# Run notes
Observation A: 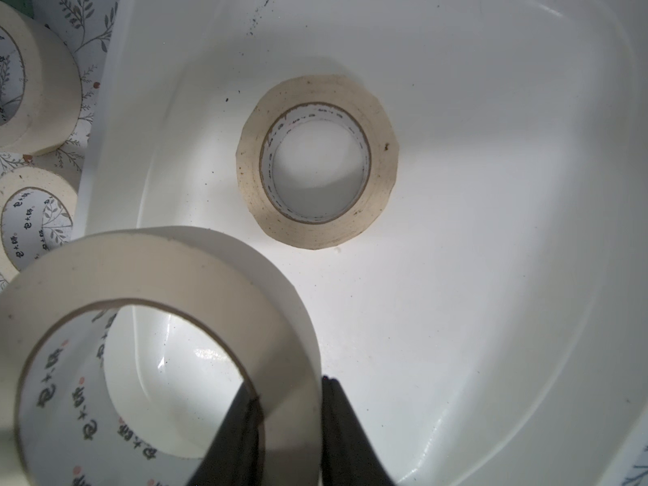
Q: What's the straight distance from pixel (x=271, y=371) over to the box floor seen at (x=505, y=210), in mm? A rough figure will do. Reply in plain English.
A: Looks like 225 millimetres.
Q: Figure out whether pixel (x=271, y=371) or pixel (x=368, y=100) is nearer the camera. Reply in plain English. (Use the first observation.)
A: pixel (x=271, y=371)
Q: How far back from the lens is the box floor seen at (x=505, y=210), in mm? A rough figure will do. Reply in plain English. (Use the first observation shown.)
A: Maybe 233 millimetres.
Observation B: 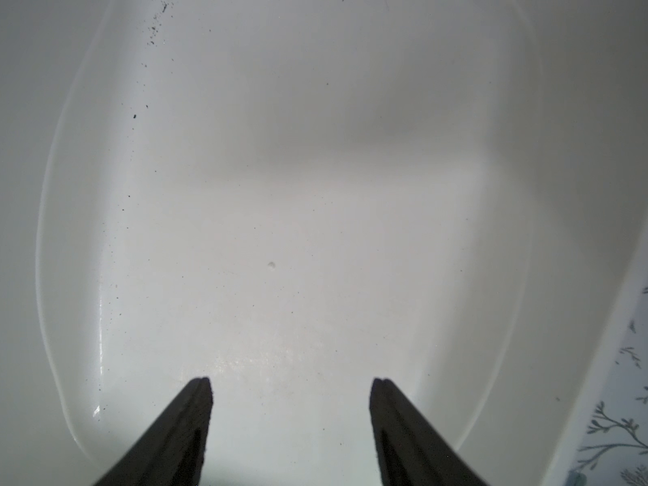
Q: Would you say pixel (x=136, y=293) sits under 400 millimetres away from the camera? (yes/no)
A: Yes.
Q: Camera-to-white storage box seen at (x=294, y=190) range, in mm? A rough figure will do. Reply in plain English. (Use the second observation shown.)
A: Around 212 millimetres.
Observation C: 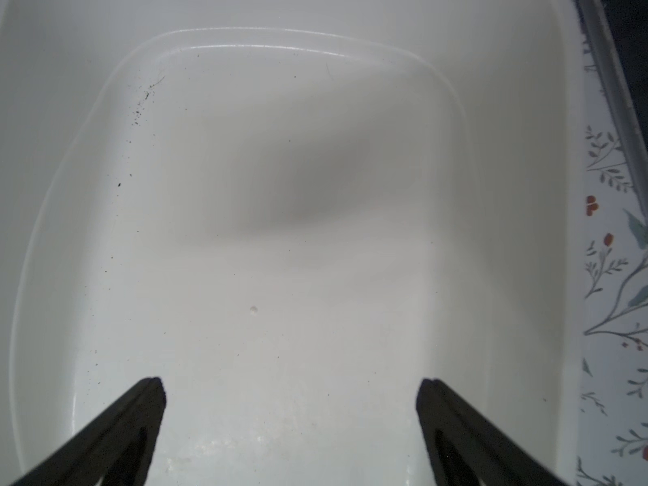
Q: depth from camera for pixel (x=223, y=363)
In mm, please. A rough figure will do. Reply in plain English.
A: Roughly 214 millimetres from the viewpoint.
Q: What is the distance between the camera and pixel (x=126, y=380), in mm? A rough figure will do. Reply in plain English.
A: Maybe 208 millimetres.
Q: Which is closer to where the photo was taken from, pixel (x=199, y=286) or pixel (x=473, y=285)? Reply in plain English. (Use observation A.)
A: The closer one is pixel (x=199, y=286).
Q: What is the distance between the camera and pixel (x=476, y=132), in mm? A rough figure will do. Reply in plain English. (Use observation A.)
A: It's roughly 227 millimetres from the lens.
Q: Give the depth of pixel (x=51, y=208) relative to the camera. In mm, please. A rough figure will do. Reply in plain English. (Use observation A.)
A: That's 255 millimetres.
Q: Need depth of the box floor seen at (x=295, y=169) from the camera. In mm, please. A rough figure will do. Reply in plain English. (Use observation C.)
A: That's 230 millimetres.
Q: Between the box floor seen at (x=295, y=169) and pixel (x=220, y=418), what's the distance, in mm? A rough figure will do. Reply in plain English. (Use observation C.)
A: Just about 199 millimetres.
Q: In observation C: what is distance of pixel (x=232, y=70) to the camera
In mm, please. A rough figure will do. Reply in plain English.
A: Looks like 232 millimetres.
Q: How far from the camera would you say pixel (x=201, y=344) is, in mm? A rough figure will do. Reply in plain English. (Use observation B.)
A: 226 millimetres from the camera.
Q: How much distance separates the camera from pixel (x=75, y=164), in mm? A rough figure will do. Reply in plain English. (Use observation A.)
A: Roughly 248 millimetres.
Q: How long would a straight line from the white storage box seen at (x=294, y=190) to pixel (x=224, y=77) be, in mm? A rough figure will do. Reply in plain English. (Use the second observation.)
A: They're about 97 millimetres apart.
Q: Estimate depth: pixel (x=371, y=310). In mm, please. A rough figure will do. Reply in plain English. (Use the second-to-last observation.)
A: Looks like 227 millimetres.
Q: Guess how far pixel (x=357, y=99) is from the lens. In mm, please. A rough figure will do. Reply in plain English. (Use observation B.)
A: It's roughly 206 millimetres from the lens.
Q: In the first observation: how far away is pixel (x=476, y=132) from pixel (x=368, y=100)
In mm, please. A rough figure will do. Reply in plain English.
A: ~94 millimetres
